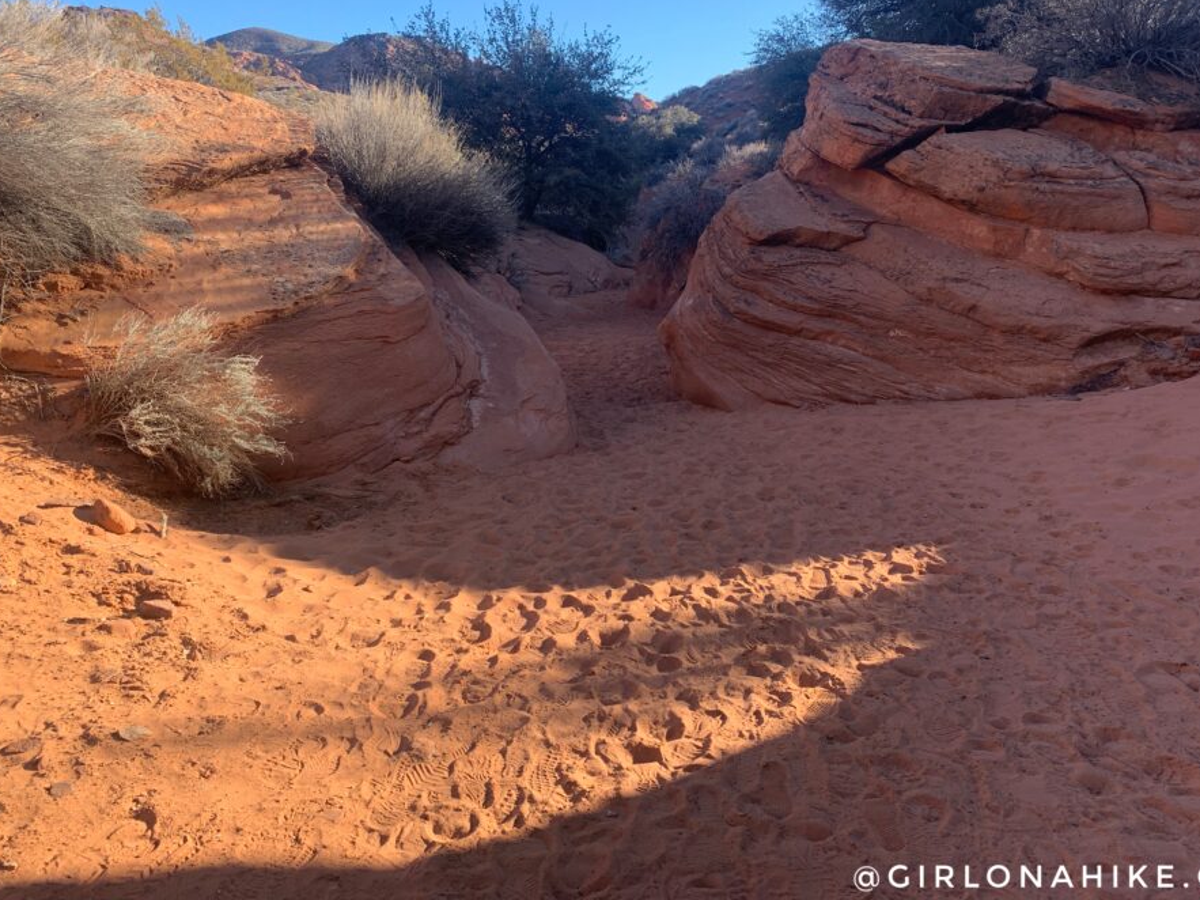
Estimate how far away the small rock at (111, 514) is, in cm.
386.1
